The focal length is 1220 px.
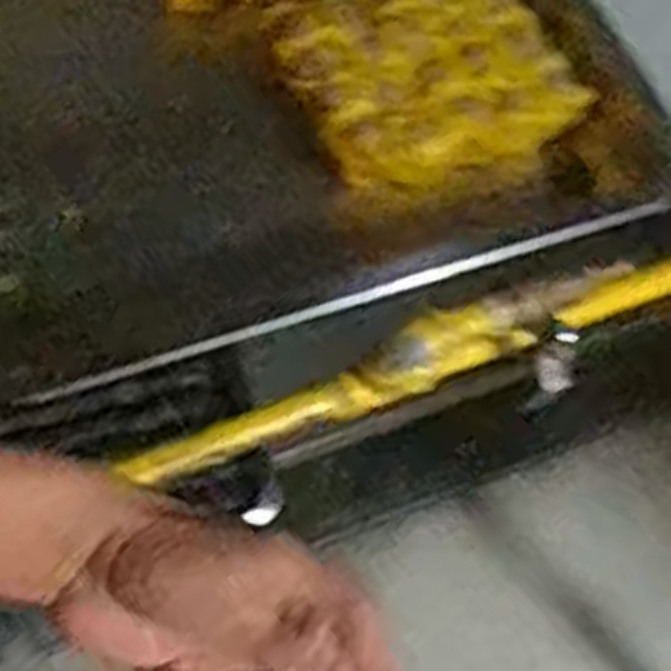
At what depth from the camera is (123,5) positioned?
26.04 inches

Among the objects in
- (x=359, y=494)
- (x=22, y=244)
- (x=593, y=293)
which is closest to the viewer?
(x=22, y=244)

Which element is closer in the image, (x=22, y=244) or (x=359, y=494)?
(x=22, y=244)

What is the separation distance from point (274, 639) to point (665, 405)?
44.35 inches

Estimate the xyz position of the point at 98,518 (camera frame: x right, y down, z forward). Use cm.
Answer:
(-7.6, 5.8, 39.5)

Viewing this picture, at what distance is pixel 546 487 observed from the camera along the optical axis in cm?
144.8

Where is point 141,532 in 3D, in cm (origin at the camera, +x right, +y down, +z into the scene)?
(-6.3, 6.3, 39.7)

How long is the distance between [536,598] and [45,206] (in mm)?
974

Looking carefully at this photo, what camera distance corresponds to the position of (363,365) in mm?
712

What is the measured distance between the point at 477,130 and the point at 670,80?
12.23 inches

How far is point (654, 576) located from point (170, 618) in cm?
114.3

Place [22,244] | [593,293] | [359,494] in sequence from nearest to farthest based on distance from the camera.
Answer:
[22,244]
[593,293]
[359,494]

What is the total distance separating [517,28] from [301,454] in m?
0.468

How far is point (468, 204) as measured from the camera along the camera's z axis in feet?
2.212

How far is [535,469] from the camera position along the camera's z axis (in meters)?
1.451

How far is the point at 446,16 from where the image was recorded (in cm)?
66.9

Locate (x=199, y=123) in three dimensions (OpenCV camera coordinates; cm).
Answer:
(-7.1, -11.2, 63.2)

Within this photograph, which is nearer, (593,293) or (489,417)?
(593,293)

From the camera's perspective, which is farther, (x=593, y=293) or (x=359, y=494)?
(x=359, y=494)

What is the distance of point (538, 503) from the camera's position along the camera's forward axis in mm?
1444

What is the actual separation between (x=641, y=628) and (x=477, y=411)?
1.010 ft

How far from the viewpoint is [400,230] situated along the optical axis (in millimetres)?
672

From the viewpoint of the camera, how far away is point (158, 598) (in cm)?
39.6
